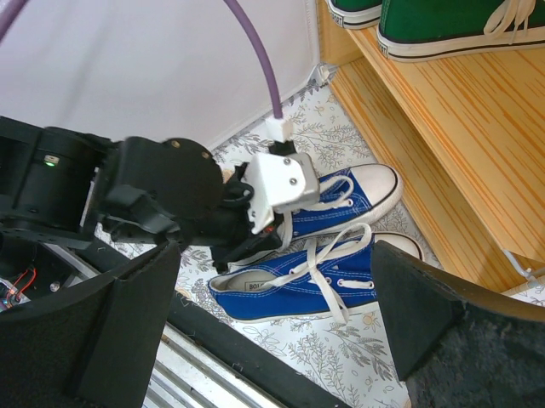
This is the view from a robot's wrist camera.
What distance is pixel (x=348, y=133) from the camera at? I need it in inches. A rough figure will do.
approx. 20 inches

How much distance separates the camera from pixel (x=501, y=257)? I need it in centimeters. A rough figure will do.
approx. 38 centimeters

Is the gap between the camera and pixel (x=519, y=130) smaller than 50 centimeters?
yep

